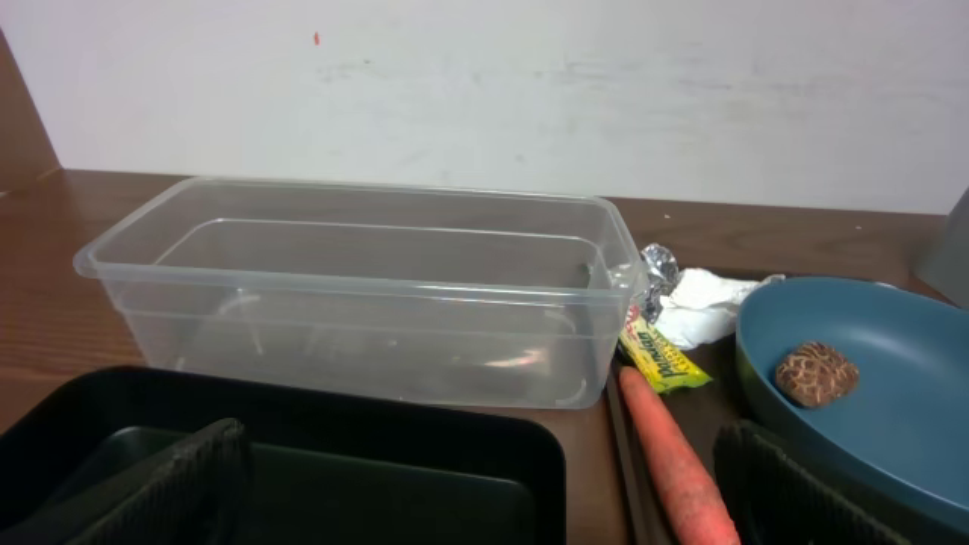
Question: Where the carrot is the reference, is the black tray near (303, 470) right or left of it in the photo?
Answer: left

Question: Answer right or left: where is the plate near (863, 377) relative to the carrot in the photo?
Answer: right

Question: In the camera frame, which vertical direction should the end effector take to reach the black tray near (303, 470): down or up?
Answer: down

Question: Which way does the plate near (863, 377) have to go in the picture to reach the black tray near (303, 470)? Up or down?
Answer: down

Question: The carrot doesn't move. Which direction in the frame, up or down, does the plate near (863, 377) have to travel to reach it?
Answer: down

